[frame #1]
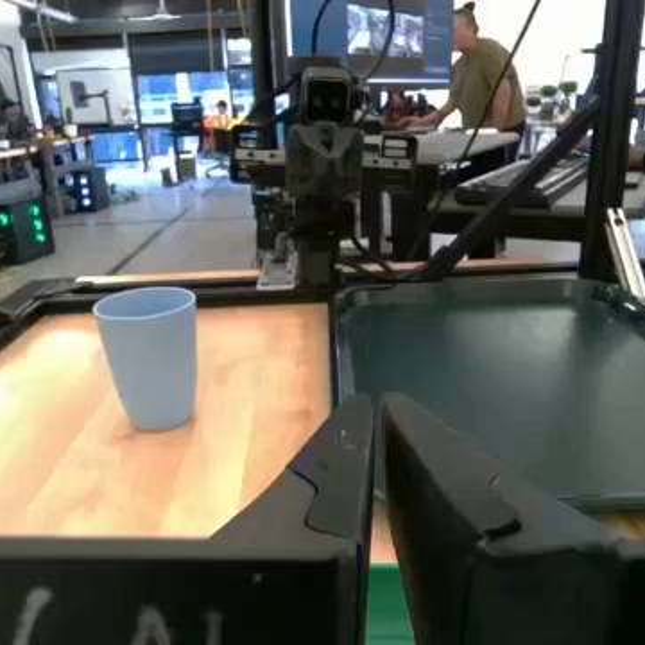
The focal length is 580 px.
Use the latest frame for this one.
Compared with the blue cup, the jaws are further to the right in the image.
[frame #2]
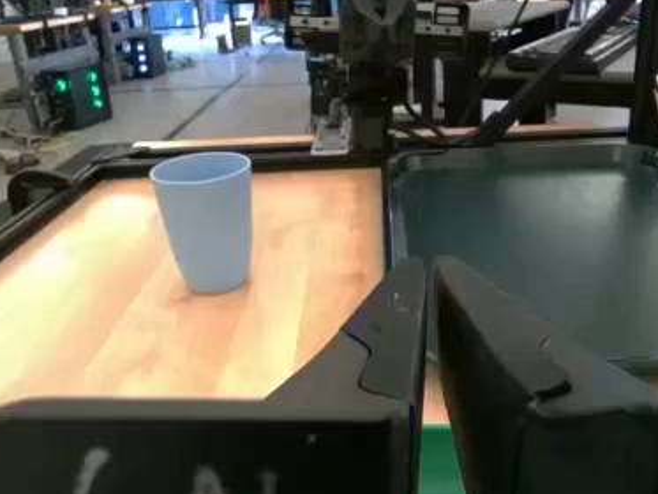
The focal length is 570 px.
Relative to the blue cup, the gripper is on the right.
